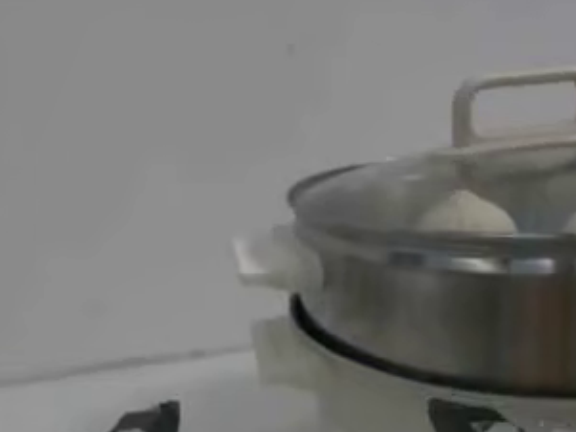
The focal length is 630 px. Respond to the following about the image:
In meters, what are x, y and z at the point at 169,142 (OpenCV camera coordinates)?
(-0.122, -0.074, 0.650)

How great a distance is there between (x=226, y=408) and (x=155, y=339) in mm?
147

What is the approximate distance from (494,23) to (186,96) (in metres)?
0.33

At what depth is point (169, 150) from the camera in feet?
2.14

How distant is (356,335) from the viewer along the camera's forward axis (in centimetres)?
32.0

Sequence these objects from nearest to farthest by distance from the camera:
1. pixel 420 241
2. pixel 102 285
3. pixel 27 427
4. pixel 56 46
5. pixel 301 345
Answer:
1. pixel 420 241
2. pixel 301 345
3. pixel 27 427
4. pixel 56 46
5. pixel 102 285

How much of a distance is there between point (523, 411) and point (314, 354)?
0.12m

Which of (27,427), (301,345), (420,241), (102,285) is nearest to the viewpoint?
(420,241)

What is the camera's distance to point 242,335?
27.69 inches

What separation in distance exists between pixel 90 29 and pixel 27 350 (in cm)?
34.1

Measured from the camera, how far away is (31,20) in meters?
0.61

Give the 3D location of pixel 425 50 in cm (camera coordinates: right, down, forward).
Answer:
(14.4, -17.2, 67.7)

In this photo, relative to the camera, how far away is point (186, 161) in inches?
25.86

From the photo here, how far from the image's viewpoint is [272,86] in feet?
2.16

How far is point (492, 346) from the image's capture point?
0.27m

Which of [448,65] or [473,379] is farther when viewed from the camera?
[448,65]

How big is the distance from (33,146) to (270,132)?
0.787 feet

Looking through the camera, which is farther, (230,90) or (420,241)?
(230,90)

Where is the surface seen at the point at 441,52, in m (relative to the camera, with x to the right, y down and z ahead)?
(0.161, -0.171, 0.680)

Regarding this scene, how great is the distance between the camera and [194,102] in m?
0.65

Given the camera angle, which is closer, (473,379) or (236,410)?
(473,379)

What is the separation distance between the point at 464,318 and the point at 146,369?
0.47 meters

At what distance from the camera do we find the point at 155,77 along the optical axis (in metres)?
0.64
